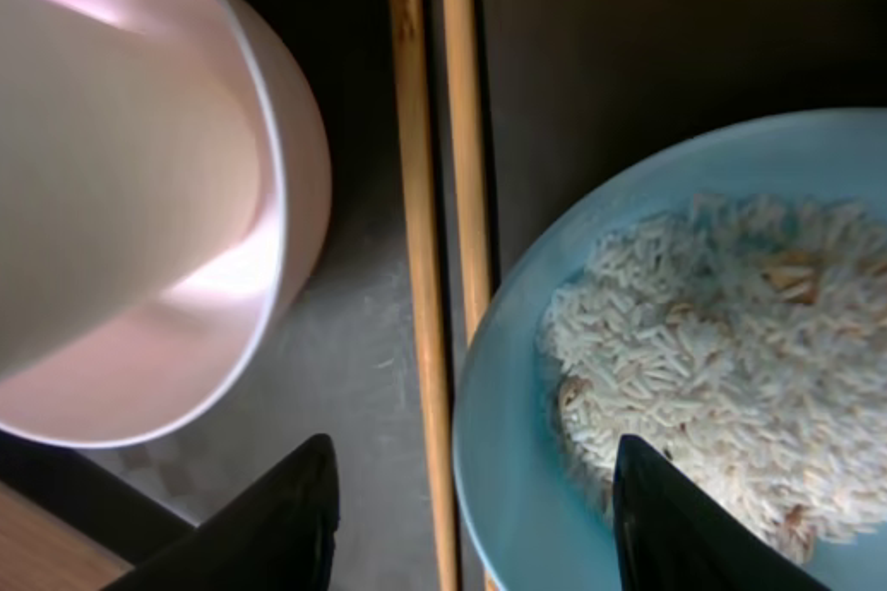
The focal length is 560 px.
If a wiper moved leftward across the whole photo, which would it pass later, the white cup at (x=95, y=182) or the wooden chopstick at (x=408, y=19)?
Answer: the white cup
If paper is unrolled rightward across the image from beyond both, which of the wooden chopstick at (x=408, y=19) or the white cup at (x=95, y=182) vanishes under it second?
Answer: the wooden chopstick
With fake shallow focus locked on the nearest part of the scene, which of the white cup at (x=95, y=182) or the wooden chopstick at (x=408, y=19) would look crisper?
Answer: the white cup
